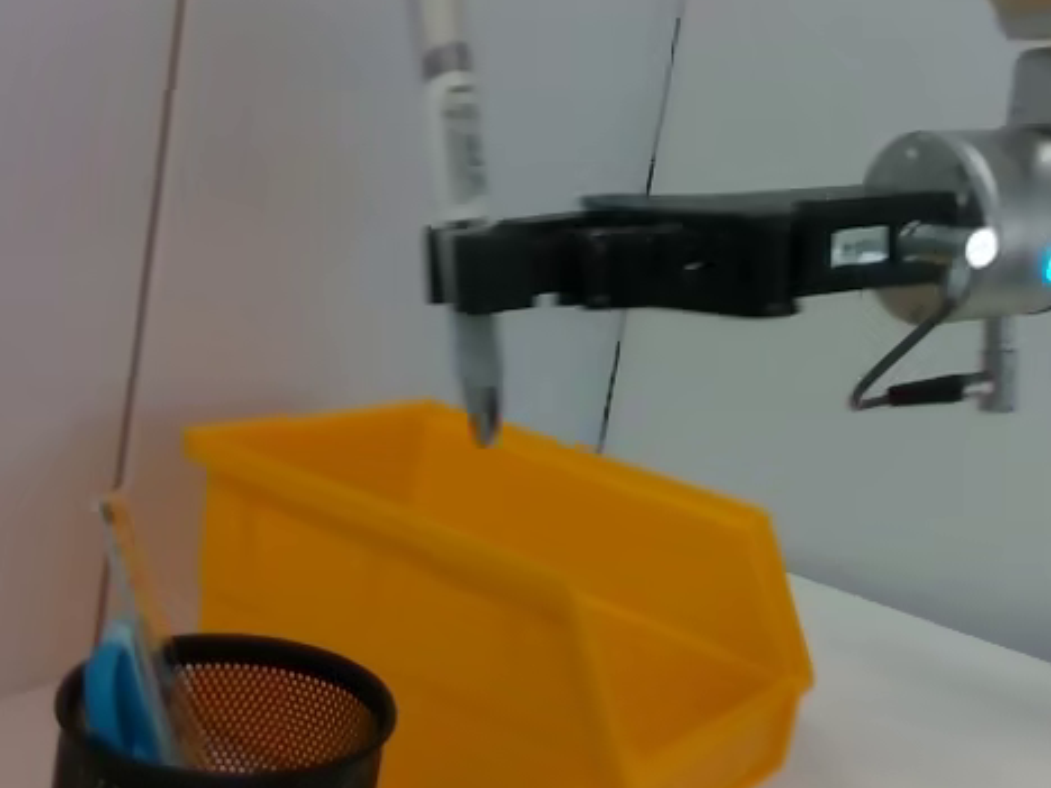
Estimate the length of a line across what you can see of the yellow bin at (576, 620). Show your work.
True size ≈ 23.5 cm
Opposite edges: (203, 550), (784, 747)
Apparent size = √((784 - 203)² + (747 - 550)²) = 613 px
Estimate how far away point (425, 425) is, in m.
0.629
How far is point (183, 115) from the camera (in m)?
0.549
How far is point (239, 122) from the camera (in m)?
0.575
